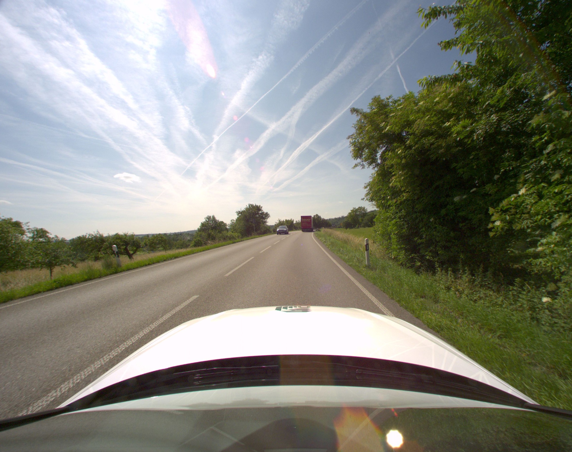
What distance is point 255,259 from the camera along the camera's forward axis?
382 inches

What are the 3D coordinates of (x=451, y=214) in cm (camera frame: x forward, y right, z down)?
(634, 478, -31)

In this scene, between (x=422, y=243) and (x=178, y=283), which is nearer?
(x=178, y=283)

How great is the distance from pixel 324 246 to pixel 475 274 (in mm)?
10191

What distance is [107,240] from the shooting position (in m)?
25.1

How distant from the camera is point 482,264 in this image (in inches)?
234

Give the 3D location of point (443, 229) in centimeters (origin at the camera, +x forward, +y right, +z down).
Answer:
(636, 455, 15)

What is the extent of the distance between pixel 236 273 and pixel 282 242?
1247 cm

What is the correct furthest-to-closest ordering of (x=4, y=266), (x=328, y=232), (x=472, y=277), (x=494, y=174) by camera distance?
(x=328, y=232) → (x=4, y=266) → (x=472, y=277) → (x=494, y=174)

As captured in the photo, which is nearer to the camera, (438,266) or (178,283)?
(178,283)

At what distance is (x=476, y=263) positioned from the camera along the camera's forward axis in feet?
19.7

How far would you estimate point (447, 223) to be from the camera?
261 inches

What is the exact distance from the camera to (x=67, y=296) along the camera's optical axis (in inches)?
196

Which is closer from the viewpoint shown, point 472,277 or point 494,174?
point 494,174

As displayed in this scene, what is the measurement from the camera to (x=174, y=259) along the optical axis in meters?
10.7

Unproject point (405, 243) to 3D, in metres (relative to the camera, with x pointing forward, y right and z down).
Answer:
(8.25, 4.43, 0.73)

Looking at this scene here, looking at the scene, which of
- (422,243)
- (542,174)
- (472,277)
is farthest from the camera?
(422,243)

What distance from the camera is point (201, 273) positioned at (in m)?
7.02

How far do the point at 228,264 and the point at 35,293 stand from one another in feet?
16.6

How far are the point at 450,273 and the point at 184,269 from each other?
27.8 ft

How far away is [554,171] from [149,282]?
29.4ft

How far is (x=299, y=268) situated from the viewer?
293 inches

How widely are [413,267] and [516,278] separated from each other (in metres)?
3.08
